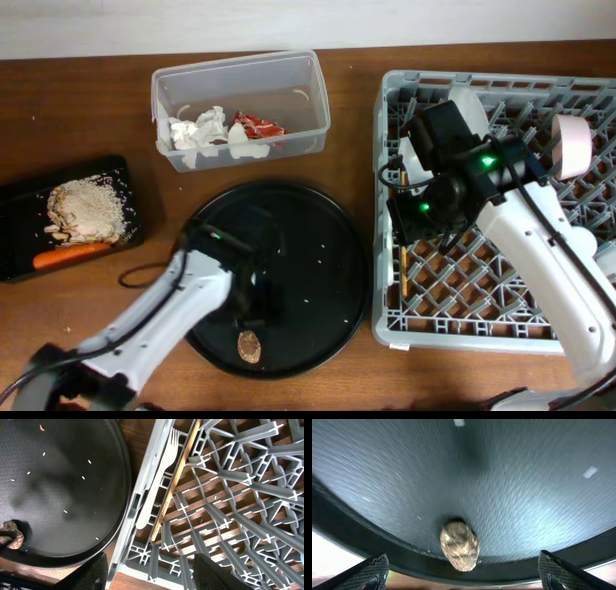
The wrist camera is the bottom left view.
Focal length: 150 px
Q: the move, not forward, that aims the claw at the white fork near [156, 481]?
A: Just 0.9 cm to the right and 0.5 cm up.
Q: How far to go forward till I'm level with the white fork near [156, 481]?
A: Looks like 15.9 cm.
